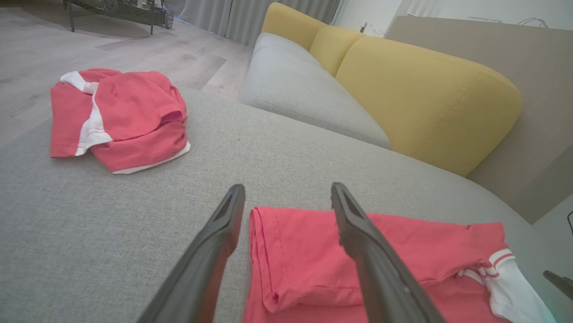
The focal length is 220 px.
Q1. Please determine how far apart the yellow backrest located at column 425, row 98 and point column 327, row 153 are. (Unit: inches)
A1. 22.7 inches

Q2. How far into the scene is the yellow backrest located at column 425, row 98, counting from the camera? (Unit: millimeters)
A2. Roughly 745 millimeters from the viewpoint.

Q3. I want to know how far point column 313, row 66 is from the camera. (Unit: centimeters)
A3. 137.5 centimeters, roughly.

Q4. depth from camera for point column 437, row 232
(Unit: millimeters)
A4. I'd say 299 millimeters.

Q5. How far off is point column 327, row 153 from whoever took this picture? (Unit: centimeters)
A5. Close to 39.5 centimeters.

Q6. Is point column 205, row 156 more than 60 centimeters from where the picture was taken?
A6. No

